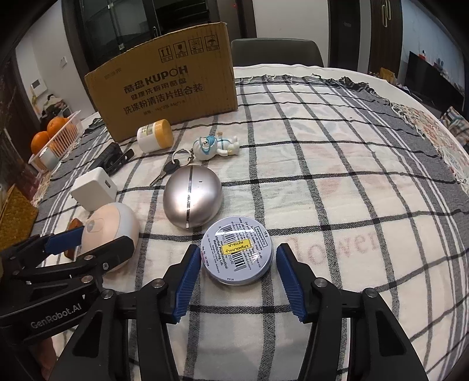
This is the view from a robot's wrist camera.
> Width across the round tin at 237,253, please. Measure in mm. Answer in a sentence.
To fit around the round tin at 237,253, the fingers should spread 46 millimetres.
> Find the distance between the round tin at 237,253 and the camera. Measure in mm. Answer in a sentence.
The round tin at 237,253 has a depth from the camera of 111 millimetres.
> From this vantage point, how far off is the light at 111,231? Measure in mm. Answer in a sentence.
By my estimate, the light at 111,231 is 122 millimetres from the camera.
